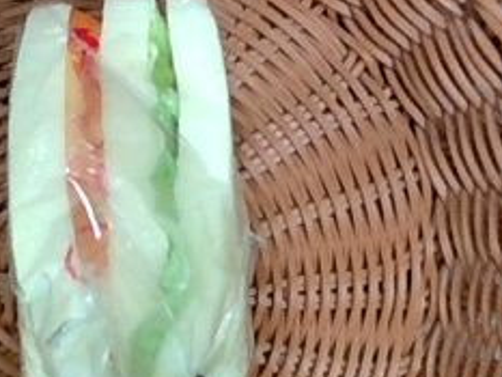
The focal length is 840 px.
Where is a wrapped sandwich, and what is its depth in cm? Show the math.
Position in the image: (128, 238)
Endpoints: (20, 324), (248, 313)
Apparent size = sqrt((248 - 20)**2 + (324 - 313)**2) = 228 px
Actual size ~ 4.3 cm
Distance from the camera = focal length * actual size / apparent size = 840 * 4.3 / 228 = 15.8 cm
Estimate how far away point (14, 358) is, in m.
0.257
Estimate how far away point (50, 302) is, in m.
0.150
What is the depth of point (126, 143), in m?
0.161
